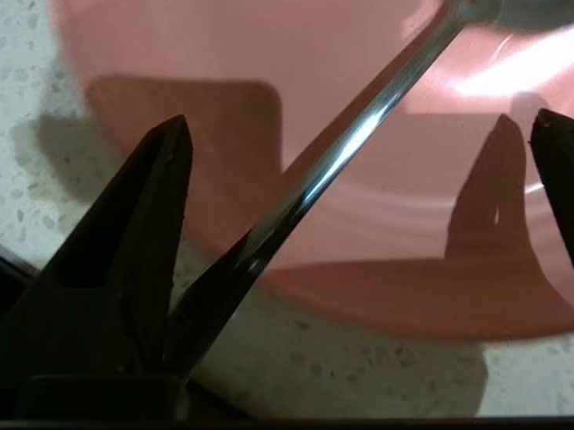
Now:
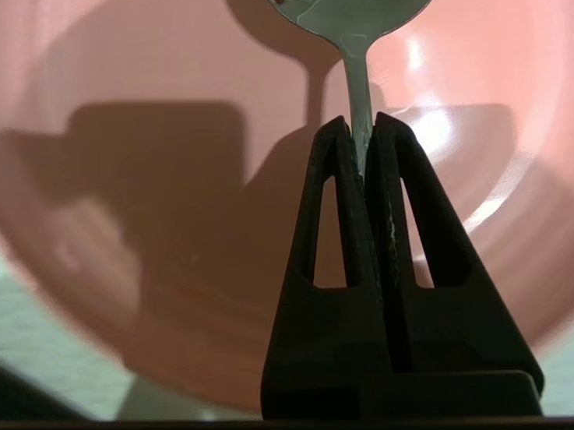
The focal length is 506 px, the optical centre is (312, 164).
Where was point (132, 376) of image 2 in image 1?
hidden
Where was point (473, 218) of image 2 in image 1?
out of view
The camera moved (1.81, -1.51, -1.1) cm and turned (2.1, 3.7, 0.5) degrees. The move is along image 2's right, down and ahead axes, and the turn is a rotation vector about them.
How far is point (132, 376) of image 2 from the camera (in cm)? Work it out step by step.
In image 1: hidden, so can't triangulate
Estimated depth ≈ 15.1 cm
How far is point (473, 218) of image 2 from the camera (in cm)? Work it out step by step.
In image 1: out of view, so can't triangulate
Estimated depth ≈ 15.0 cm
